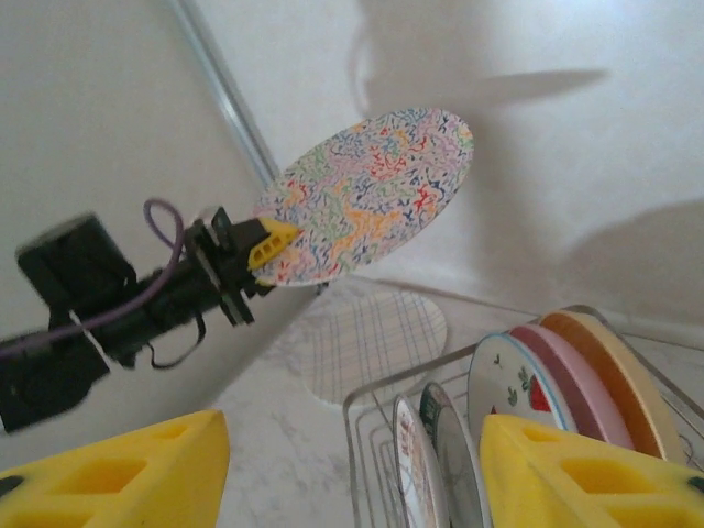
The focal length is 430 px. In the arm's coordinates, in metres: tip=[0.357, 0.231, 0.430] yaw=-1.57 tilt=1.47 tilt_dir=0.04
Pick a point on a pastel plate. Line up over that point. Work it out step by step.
Pastel plate: at (595, 411)
Where the gripper would land: below the picture
Offset right in the picture ≈ 0.098 m
Offset up in the picture ≈ 0.143 m
Picture right, in the arm's axes = (cos(yaw), sin(yaw)) = (cos(-1.57), sin(-1.57)) = (0.001, -1.000)
Picture up, in the arm's axes = (-sin(yaw), cos(yaw)) = (1.000, 0.001)
Move = offset right × picture right + offset up × picture up = 0.098 × (0.001, -1.000) + 0.143 × (1.000, 0.001) = (0.143, -0.098) m
Goal = tip + move = (0.357, 0.231) + (0.143, -0.098) = (0.500, 0.133) m
Distance to move = √(0.143² + (-0.098)²) = 0.173 m
Lined up to begin with (within 0.02 m)? 0.173 ≥ 0.02, so no
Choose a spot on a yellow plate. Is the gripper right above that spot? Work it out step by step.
Yellow plate: at (649, 420)
Where the gripper would land: below the picture
Offset right in the picture ≈ 0.127 m
Offset up in the picture ≈ 0.134 m
Picture right, in the arm's axes = (cos(yaw), sin(yaw)) = (cos(-1.57), sin(-1.57)) = (0.001, -1.000)
Picture up, in the arm's axes = (-sin(yaw), cos(yaw)) = (1.000, 0.001)
Move = offset right × picture right + offset up × picture up = 0.127 × (0.001, -1.000) + 0.134 × (1.000, 0.001) = (0.134, -0.127) m
Goal = tip + move = (0.357, 0.231) + (0.134, -0.127) = (0.491, 0.104) m
Distance to move = √(0.134² + (-0.127)²) = 0.185 m
Lined up (within 0.02 m)? 0.185 ≥ 0.02, so no
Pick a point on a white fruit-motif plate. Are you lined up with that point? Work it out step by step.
White fruit-motif plate: at (419, 497)
Where the gripper would land: below the picture
Offset right in the picture ≈ -0.064 m
Offset up in the picture ≈ 0.195 m
Picture right, in the arm's axes = (cos(yaw), sin(yaw)) = (cos(-1.57), sin(-1.57)) = (0.001, -1.000)
Picture up, in the arm's axes = (-sin(yaw), cos(yaw)) = (1.000, 0.001)
Move = offset right × picture right + offset up × picture up = -0.064 × (0.001, -1.000) + 0.195 × (1.000, 0.001) = (0.195, 0.064) m
Goal = tip + move = (0.357, 0.231) + (0.195, 0.064) = (0.552, 0.295) m
Distance to move = √(0.195² + 0.064²) = 0.205 m
Lined up (within 0.02 m)? 0.205 ≥ 0.02, so no
